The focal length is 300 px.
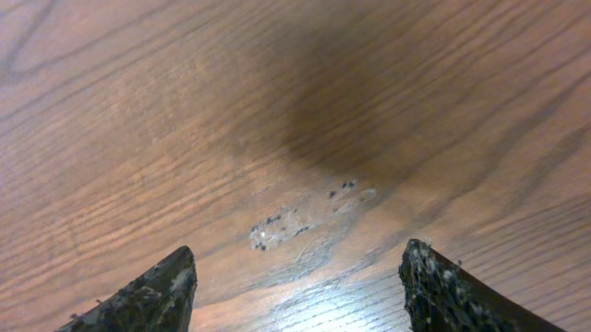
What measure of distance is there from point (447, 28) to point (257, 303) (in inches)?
7.88

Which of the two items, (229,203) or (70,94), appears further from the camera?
(70,94)

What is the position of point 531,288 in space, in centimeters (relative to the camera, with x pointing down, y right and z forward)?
(6.4, 12.4, 15.4)

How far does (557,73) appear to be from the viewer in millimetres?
159

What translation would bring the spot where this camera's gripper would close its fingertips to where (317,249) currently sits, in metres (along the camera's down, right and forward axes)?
(0.016, 0.015, 0.084)

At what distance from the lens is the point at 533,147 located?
0.159 meters

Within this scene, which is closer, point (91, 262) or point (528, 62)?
point (528, 62)

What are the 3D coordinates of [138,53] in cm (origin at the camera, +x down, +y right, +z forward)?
(-8.1, -11.3, 21.7)

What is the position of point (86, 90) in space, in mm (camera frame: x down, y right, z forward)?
(-56, -156, 224)

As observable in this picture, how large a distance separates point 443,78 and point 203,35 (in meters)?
0.158

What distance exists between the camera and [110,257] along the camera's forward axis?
209 mm

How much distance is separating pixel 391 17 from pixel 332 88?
5.5 cm

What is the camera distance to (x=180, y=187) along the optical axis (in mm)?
201

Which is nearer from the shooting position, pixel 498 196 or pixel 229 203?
pixel 498 196

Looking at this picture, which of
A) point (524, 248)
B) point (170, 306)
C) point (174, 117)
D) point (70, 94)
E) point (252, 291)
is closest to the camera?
point (170, 306)

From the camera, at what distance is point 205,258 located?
0.635ft

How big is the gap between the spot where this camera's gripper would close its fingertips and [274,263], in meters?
0.093

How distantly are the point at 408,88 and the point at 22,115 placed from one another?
28.9cm

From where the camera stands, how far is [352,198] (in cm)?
17.7

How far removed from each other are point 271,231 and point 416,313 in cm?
11.4

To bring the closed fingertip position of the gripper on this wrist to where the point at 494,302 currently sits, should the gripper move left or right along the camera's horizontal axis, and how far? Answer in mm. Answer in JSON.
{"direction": "right", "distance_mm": 43}

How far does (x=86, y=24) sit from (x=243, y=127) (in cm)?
15.7

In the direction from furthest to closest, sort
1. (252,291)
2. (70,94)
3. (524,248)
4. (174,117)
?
1. (70,94)
2. (174,117)
3. (252,291)
4. (524,248)

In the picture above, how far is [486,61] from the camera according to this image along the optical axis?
16.7 cm

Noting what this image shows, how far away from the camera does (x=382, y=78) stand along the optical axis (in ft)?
0.585

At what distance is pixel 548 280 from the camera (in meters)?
0.153

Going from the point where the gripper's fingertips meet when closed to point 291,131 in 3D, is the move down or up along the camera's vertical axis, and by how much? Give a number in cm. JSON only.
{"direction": "up", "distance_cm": 5.6}
